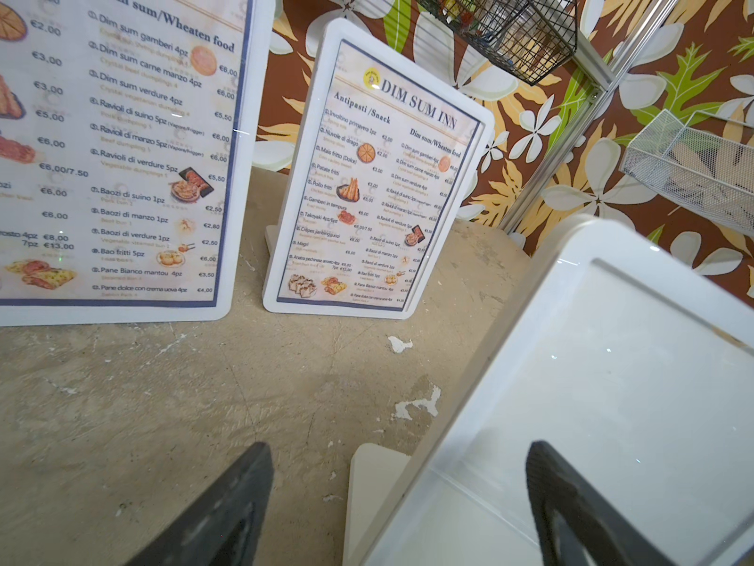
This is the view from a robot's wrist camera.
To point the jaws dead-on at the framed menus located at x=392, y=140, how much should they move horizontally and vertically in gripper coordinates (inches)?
left by 0.4 in, then up by 2.6 in
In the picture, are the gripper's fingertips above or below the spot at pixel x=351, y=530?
above
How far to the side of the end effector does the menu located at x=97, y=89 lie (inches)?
left by 6.4 in
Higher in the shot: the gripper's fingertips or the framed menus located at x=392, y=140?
the framed menus located at x=392, y=140
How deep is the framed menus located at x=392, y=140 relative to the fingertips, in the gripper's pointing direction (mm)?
about 223 mm
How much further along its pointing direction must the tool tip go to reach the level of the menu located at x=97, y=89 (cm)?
about 13.0 cm
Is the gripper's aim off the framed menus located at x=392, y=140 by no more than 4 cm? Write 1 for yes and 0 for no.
0
